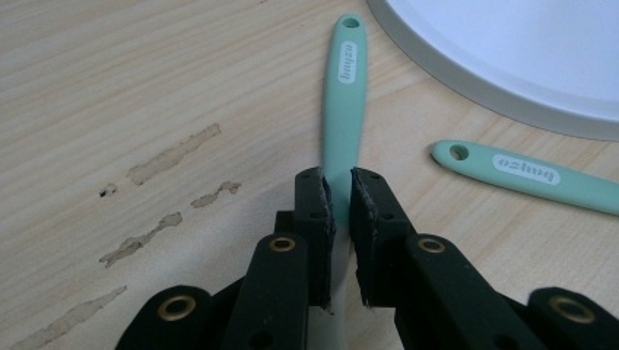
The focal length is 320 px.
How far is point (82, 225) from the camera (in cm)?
11.0
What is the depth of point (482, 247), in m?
0.111
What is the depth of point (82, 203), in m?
0.113
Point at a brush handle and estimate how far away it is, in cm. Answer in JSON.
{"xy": [495, 165], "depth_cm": 11.7}
